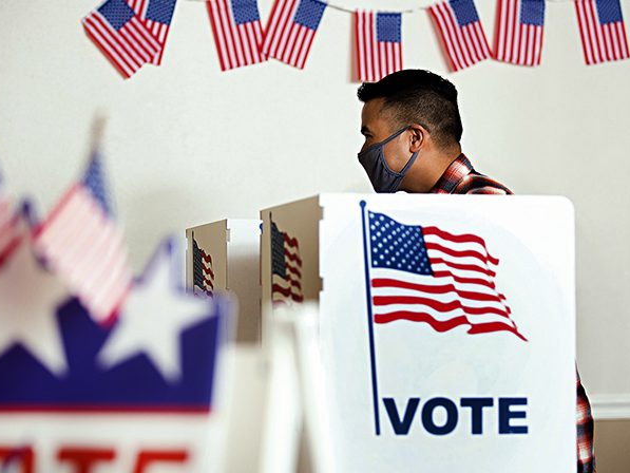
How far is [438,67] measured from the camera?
6376mm

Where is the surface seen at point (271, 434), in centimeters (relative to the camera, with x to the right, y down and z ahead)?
(-4, 20, 191)

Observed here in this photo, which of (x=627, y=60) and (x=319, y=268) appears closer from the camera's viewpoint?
(x=319, y=268)

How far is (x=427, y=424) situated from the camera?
305 cm

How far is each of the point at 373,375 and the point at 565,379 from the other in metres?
0.39

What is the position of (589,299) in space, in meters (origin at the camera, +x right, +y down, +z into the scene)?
(0.93, 0.21, 6.53)

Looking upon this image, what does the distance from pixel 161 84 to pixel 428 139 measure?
127cm

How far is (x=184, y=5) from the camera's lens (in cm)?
603

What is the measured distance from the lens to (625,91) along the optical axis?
6.66 metres

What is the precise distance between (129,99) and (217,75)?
0.31 meters

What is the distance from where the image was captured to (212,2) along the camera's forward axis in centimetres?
605

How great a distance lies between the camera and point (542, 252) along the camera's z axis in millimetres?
3220

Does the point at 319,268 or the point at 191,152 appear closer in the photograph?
the point at 319,268

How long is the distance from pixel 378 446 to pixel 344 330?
0.19 meters

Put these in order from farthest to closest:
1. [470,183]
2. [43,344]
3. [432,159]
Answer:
[432,159]
[470,183]
[43,344]

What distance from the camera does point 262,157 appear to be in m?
6.13

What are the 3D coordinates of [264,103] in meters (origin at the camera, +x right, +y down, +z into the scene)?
(-0.16, -0.42, 6.15)

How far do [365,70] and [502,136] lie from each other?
0.55 metres

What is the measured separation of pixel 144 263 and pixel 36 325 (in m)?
4.19

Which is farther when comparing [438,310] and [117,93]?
[117,93]

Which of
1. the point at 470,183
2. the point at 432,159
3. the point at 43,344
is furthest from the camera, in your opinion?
the point at 432,159

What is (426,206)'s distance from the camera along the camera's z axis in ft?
10.3

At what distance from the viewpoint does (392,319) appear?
3.05 metres
